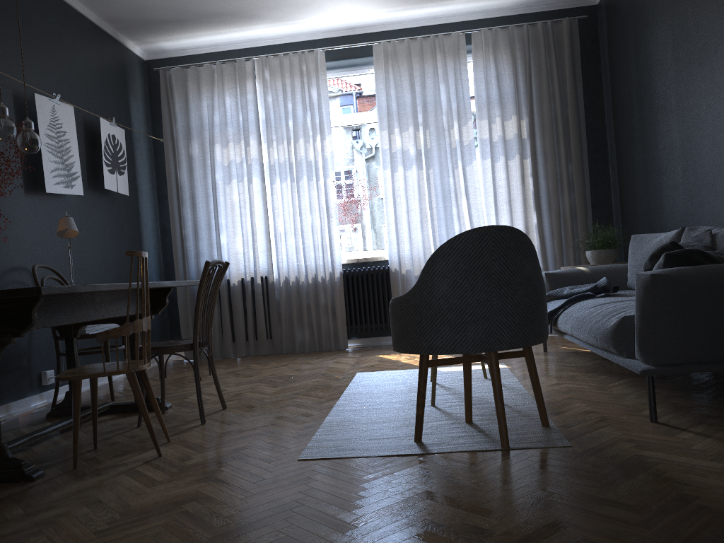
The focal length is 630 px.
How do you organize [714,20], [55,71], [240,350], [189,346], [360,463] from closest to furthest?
[360,463], [189,346], [714,20], [55,71], [240,350]

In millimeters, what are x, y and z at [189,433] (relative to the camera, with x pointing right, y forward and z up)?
(-808, 2931, -712)

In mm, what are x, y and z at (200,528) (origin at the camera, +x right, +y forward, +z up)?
(-453, 1757, -692)

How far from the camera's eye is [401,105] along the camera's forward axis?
18.6 feet

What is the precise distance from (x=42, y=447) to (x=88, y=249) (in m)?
2.26

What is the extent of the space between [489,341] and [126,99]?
4.68 metres

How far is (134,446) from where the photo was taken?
9.09ft

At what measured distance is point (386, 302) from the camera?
577 cm

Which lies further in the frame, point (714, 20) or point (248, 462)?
point (714, 20)

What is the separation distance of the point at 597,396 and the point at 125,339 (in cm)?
223

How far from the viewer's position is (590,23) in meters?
5.69

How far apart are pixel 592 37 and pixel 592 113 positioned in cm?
69

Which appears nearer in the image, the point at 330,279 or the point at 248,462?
the point at 248,462

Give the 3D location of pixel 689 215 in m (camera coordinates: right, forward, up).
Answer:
(2.14, 4.09, 0.43)

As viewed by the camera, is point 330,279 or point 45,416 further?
point 330,279

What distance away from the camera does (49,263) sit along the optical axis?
4.32 meters

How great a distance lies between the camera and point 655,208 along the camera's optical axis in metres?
4.67

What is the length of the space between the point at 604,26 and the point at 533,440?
4533 mm

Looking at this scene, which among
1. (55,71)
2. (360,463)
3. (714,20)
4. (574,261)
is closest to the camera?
(360,463)

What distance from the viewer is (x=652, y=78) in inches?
178

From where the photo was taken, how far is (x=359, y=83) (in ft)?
20.1

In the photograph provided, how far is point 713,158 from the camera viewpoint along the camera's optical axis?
145 inches

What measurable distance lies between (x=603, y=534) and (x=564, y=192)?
4443 millimetres
